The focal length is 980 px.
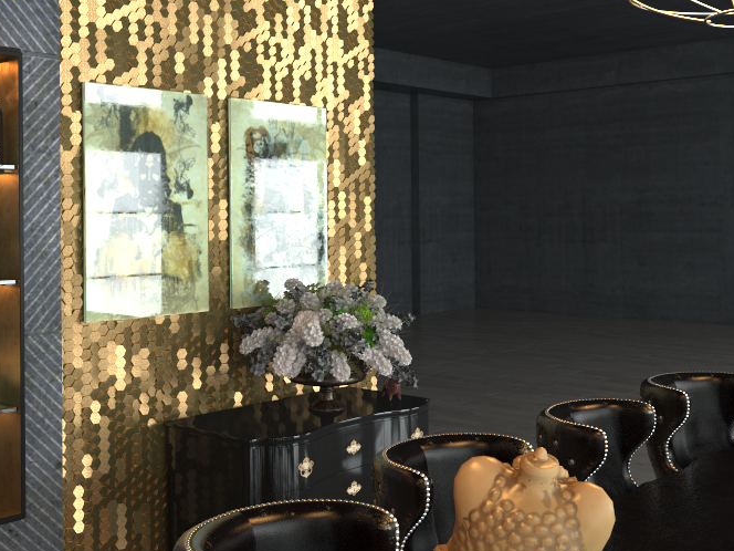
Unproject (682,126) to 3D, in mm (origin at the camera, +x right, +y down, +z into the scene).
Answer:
(4954, -2344, 15530)

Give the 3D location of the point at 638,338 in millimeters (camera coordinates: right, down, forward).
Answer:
(3717, 846, 13731)

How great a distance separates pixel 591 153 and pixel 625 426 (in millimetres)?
13931

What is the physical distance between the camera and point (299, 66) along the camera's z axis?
17.4ft

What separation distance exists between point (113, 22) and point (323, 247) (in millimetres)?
1731

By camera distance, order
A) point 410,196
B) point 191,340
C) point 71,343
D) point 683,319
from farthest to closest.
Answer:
point 410,196, point 683,319, point 191,340, point 71,343

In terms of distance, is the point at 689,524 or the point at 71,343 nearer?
the point at 689,524

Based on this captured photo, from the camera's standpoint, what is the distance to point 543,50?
15.6 m

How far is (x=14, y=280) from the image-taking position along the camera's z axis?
12.3ft

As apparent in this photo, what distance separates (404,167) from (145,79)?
12.5 metres

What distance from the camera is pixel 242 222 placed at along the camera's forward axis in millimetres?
5003

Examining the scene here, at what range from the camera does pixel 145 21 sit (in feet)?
14.9

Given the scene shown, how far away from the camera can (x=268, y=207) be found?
513 cm

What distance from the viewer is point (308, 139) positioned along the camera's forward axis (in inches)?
211

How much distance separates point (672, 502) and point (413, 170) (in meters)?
14.5

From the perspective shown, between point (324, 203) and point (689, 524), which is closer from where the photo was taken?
point (689, 524)

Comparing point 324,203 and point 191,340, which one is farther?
point 324,203

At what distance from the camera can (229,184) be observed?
16.2 ft

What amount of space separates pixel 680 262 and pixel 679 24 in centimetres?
388

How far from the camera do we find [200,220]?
4.79 metres

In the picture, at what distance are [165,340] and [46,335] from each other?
2.75 feet

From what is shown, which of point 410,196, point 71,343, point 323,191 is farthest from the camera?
point 410,196

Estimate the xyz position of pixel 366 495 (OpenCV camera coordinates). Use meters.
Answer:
(-0.01, 1.06, 4.83)
